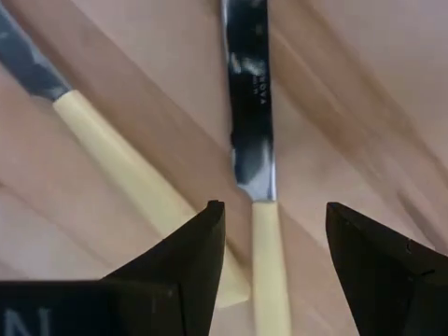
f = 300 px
How much should the claw move across and up or down to aim at the yellow-handled knife seen at (258, 195) (meters)?
Left 0.009m, up 0.000m
How far forward of the tool tip is the yellow-handled knife seen at (258, 195), along the tool axis (meters)?
0.017m
